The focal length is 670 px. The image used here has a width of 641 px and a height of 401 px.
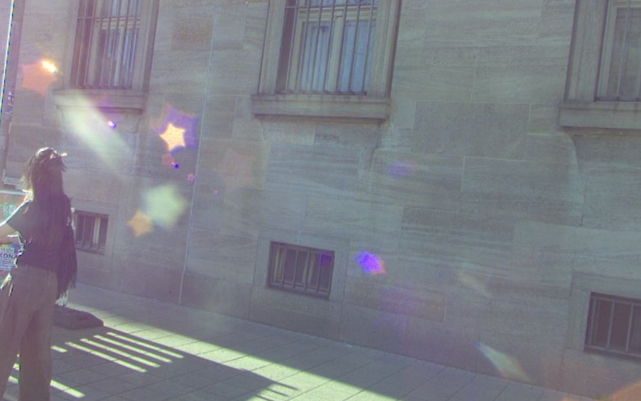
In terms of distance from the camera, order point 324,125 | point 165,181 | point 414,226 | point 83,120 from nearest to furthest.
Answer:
point 414,226
point 324,125
point 165,181
point 83,120

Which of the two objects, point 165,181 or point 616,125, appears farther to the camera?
point 165,181

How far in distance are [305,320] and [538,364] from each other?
2.42 m

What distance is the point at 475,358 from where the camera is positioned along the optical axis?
671 cm

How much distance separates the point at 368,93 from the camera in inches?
296

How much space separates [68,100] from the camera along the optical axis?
9.10m

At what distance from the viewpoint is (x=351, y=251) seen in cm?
735

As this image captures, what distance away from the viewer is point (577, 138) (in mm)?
6531

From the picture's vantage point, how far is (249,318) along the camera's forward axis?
306 inches

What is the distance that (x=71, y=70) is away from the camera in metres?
9.16

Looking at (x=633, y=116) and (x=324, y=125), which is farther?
(x=324, y=125)

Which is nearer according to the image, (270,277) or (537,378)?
(537,378)

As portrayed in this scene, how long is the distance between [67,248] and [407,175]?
4.14 metres

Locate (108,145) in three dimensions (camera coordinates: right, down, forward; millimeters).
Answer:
(-2920, -731, 8895)

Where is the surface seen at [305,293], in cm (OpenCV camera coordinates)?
(-19, 103, 767)

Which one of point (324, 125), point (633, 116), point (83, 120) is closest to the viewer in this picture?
point (633, 116)

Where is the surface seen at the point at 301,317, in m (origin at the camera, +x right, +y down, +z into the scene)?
(-0.23, 1.27, 7.49)

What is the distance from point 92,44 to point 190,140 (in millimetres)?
2399

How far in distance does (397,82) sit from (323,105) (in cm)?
84

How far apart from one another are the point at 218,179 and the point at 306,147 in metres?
1.23

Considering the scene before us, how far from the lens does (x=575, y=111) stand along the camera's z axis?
6.43 meters

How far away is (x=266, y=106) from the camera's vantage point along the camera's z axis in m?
7.78

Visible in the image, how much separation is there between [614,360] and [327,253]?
9.98ft
